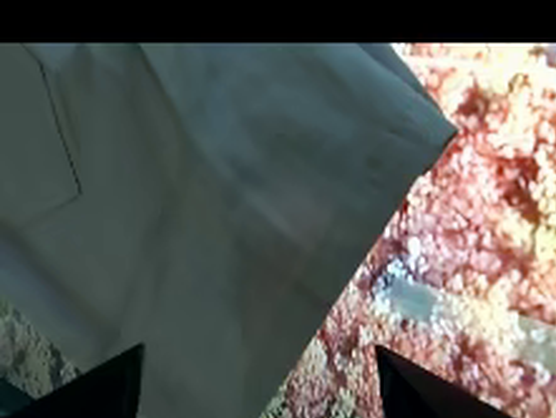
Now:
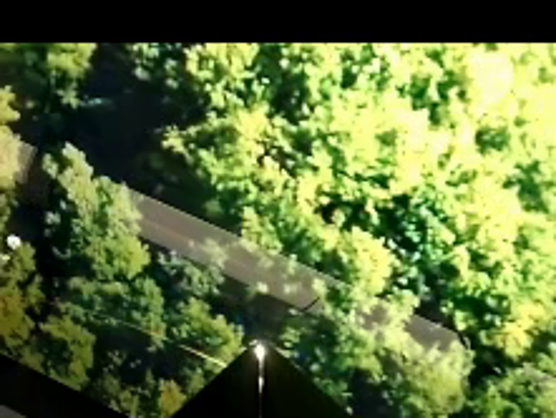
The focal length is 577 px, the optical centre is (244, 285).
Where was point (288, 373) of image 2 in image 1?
on the gripper
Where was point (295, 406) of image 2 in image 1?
on the gripper
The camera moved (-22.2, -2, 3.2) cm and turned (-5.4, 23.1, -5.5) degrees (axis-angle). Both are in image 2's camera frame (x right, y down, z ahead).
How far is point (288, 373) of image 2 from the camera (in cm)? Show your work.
Match in image 1: it moves with the camera, so can't triangulate
Depth ≈ 17.6 cm
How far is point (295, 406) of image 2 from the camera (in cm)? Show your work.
Match in image 1: it moves with the camera, so can't triangulate
Depth ≈ 15.3 cm
